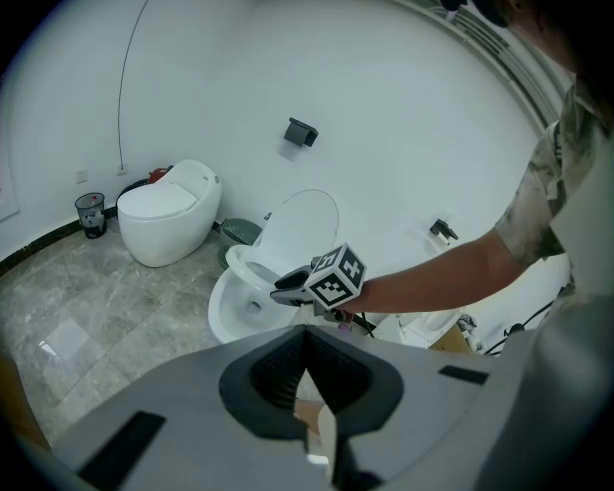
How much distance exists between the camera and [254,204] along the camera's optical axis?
3.768 ft

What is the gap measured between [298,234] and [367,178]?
1.904 ft

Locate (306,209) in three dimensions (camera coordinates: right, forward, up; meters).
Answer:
(-0.002, 0.730, 0.178)

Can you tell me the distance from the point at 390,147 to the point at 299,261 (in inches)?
34.75

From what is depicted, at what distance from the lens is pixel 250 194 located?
1.125 metres

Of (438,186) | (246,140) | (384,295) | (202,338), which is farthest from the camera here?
(246,140)

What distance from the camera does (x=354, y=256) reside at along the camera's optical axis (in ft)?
0.817

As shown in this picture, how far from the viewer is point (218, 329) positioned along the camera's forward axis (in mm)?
405

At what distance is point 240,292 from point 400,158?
121.4 cm

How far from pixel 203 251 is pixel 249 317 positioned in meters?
0.714

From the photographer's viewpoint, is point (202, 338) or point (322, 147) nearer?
point (202, 338)

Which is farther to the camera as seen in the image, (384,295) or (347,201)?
(347,201)

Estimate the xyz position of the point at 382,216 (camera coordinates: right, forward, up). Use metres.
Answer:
(0.507, 0.946, 0.196)

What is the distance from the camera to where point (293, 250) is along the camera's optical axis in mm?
780

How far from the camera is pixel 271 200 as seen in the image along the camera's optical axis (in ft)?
3.614

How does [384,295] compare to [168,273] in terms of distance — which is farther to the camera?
[168,273]

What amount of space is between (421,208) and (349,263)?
0.973 m

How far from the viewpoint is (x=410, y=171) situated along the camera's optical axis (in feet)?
2.594

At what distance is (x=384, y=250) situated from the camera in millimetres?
1025

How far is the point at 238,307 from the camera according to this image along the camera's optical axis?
707mm

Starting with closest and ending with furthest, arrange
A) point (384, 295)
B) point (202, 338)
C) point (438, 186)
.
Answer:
point (384, 295), point (202, 338), point (438, 186)

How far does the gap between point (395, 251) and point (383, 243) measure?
0.372 feet

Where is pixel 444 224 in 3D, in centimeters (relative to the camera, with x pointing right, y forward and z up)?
(90.2, 78.9, 14.2)
